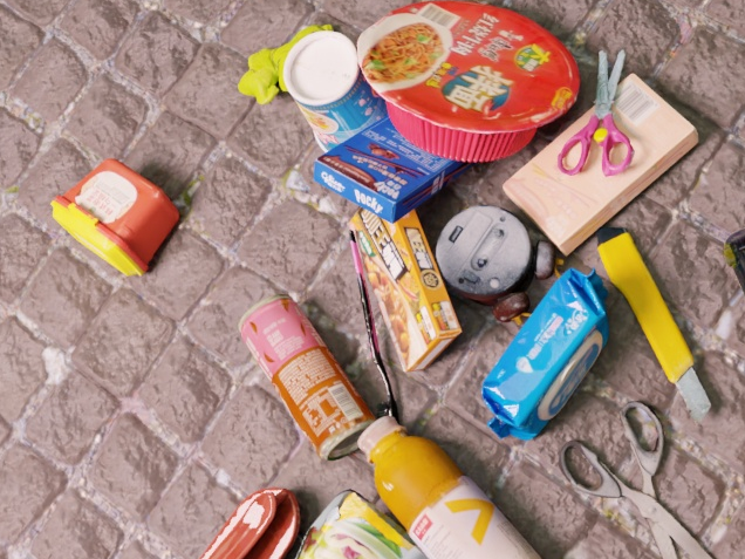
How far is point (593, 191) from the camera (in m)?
0.932
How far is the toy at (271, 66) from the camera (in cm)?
103.8
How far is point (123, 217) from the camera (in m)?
0.969
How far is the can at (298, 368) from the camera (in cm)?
93.6
